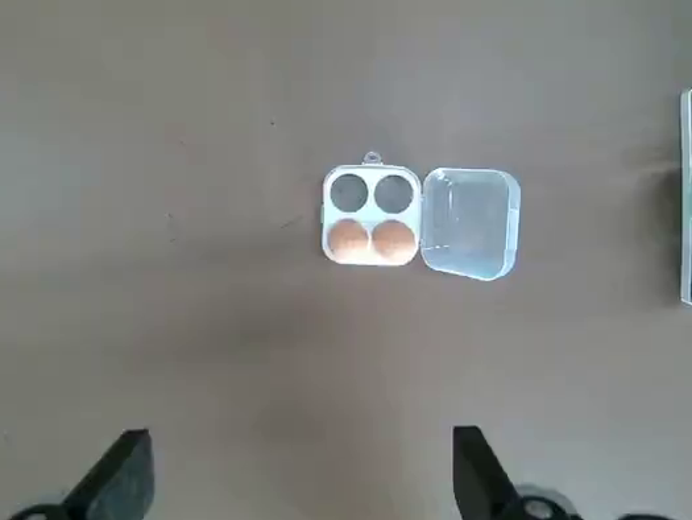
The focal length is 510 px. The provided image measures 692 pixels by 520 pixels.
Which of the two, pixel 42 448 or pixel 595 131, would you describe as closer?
pixel 595 131

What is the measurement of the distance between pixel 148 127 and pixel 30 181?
0.154m

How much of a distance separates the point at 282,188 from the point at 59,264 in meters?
0.279

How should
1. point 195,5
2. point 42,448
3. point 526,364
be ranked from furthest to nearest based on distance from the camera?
point 42,448 > point 526,364 > point 195,5

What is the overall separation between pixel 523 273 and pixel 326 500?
14.09 inches

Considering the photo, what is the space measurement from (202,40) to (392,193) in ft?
0.861

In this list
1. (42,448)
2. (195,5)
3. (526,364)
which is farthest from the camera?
(42,448)

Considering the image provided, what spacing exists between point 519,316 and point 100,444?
52.4 centimetres

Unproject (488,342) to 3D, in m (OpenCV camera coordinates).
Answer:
(0.161, 0.093, 0.584)

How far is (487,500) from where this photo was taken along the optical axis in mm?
107

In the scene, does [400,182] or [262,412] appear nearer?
[400,182]

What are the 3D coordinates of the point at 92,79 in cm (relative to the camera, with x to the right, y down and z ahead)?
(-28.0, -19.9, 55.1)

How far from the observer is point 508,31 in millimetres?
528

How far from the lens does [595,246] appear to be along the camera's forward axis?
0.562 metres

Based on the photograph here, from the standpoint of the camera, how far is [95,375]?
607 millimetres

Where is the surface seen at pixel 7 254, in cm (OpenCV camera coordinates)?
(-39.9, -0.7, 58.8)

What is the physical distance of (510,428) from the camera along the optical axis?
1.966 ft

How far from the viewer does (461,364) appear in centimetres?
58.9

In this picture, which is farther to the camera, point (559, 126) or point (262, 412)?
point (262, 412)

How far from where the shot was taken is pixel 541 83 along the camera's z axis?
53.5 centimetres

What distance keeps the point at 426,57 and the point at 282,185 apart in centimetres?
20.5

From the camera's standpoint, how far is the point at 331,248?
0.534 meters

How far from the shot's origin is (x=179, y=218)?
57.4 centimetres
